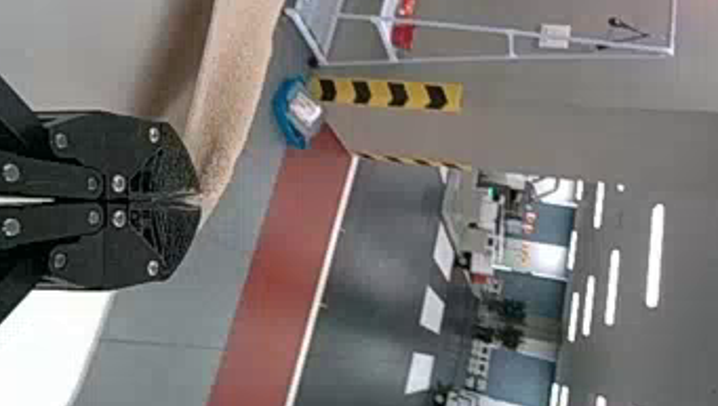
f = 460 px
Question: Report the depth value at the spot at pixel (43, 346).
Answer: 0.38 m.

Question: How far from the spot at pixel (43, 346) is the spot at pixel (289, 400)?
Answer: 2.65 m.

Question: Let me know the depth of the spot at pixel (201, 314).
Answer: 1.86 m.

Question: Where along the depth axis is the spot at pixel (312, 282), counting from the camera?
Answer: 2.85 m.

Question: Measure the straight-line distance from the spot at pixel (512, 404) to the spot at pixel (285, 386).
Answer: 12.03 m.

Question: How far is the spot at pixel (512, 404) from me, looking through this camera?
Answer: 12.79 m.

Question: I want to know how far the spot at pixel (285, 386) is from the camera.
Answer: 2.70 m.

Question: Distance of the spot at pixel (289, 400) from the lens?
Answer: 2.79 m.

